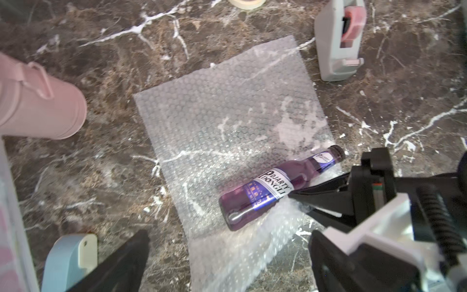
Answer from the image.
Is the gap between the fingertips and the dark purple wine bottle at (273,192) smaller than 14 inches? True or false? true
